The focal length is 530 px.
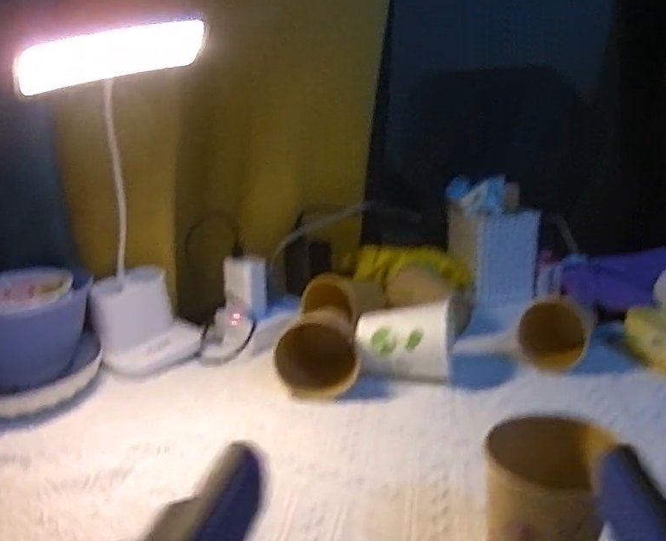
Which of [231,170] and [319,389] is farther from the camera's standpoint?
[231,170]

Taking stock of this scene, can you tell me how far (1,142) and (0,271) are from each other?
0.438 ft

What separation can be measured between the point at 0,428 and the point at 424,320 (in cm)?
38.1

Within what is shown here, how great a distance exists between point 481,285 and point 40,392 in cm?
52.0

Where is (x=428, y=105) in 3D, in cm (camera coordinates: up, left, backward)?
(26.9, -14.6, -81.4)

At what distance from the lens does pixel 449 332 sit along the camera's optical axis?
451mm

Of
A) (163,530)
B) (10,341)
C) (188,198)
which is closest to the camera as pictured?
(163,530)

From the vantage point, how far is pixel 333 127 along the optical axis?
1.956ft

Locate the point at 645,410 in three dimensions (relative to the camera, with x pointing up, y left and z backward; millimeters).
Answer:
(-118, -265, -382)

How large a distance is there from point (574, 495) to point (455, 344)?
1.183ft

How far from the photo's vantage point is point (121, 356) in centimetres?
49.0

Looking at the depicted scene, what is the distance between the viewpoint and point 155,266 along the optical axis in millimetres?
551

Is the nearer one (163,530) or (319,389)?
(163,530)

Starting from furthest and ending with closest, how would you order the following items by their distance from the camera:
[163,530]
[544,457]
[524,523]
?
[544,457]
[524,523]
[163,530]

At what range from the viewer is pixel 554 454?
0.806 ft

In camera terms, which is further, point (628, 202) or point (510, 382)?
point (628, 202)

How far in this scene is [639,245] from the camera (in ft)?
3.638

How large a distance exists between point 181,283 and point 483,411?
35.7cm

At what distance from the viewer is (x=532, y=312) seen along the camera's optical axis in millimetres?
478

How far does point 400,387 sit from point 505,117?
2.116 ft

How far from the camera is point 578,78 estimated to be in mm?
1007

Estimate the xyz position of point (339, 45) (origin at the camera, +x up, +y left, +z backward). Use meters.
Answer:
(0.255, 0.001, -0.560)

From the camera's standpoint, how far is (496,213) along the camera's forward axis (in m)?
0.661
